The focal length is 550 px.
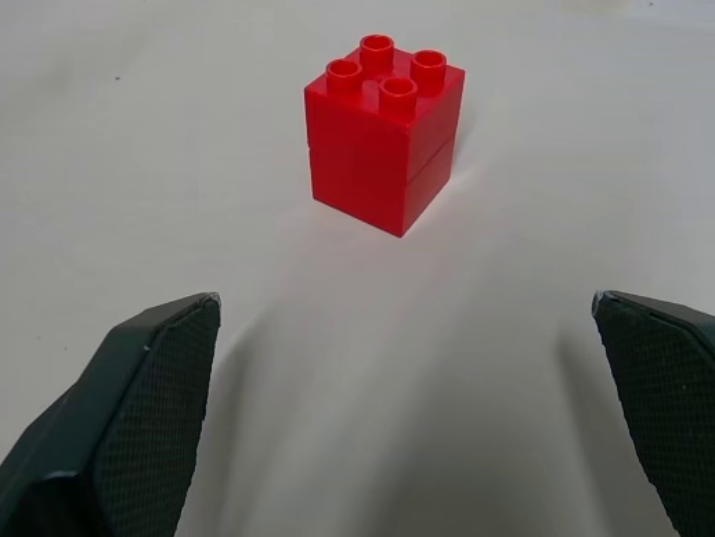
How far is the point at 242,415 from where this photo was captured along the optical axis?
0.11 m

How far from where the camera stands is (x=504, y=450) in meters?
0.11

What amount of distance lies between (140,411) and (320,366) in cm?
5.6

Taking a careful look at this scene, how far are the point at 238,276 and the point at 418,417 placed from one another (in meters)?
0.06

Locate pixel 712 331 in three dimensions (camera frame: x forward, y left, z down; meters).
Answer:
(0.075, -0.048, 0.009)

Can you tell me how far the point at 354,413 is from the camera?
0.11 meters

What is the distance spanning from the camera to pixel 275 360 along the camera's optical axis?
0.397ft

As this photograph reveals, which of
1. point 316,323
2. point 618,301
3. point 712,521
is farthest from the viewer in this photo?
point 316,323

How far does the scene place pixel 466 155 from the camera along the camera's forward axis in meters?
0.17

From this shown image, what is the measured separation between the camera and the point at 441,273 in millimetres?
138

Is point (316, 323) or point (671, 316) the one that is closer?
point (671, 316)

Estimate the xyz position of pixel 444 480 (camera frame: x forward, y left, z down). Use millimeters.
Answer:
(102, -16, 39)

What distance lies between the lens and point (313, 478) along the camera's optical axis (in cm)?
10.4

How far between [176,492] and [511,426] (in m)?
0.06

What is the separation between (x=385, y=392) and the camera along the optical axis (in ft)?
0.38

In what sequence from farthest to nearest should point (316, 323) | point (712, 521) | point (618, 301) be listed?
point (316, 323), point (618, 301), point (712, 521)

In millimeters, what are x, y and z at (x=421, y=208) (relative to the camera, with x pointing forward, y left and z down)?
(148, -17, -16)

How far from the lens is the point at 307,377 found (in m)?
0.12

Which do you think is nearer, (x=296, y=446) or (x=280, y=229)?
(x=296, y=446)

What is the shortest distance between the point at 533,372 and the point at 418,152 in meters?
0.06

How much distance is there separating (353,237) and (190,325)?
0.222ft

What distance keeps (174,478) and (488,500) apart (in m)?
0.06
